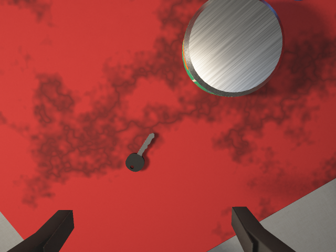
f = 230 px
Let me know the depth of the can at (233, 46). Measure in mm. Roughly 187 millimetres.
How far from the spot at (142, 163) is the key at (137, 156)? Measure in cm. Looks like 0.8 centimetres.
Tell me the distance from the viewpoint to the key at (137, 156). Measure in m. That's 0.236 metres.
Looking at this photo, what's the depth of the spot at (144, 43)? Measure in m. Roughly 0.220 metres.
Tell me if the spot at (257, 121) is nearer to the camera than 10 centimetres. Nope.
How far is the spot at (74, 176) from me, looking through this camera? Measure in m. 0.243 metres or so.
